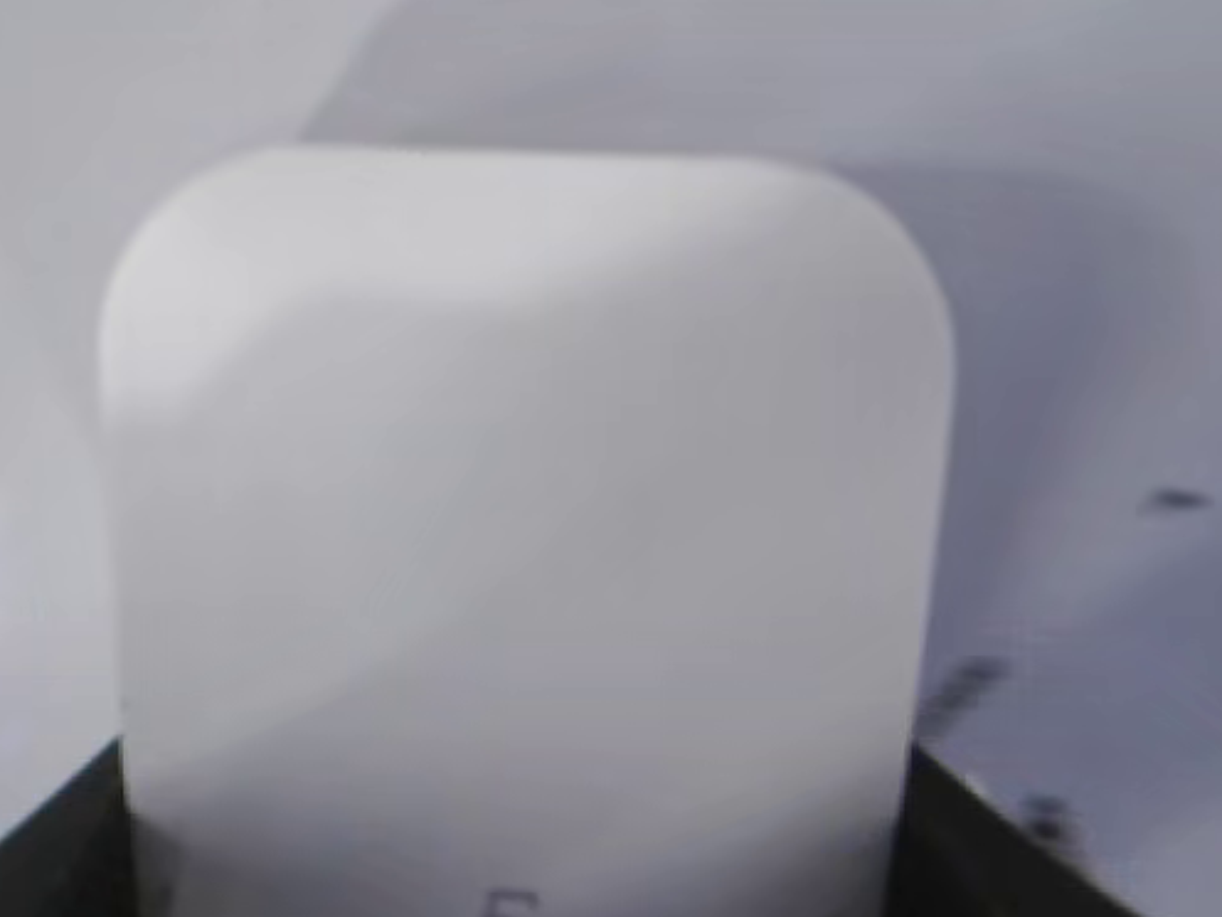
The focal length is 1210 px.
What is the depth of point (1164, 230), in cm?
10.8
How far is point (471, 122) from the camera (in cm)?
10.8
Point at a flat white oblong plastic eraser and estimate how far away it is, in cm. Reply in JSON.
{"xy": [506, 553], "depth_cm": 8.7}
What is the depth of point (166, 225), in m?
0.084
